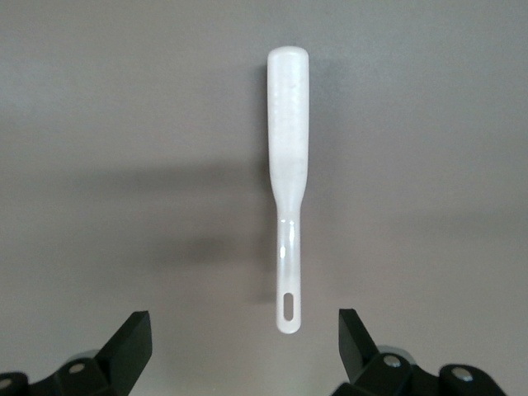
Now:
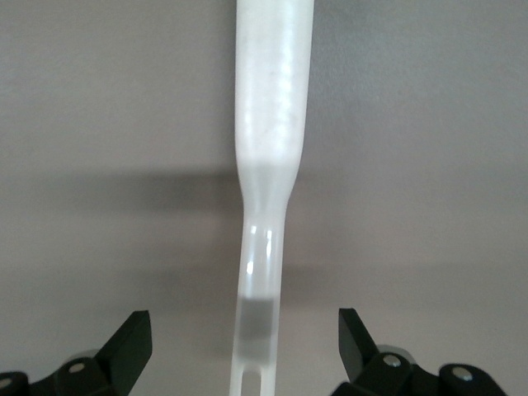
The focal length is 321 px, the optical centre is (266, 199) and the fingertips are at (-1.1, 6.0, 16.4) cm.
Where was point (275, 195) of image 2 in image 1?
[294, 196]
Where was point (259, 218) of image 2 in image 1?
[285, 214]
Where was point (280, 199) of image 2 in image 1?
[297, 200]
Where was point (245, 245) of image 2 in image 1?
[278, 234]
